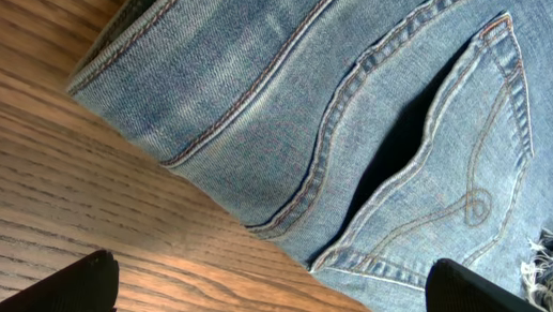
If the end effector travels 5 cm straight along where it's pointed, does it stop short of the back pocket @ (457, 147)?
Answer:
yes
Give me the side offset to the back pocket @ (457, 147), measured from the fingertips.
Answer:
right: 9.4 cm
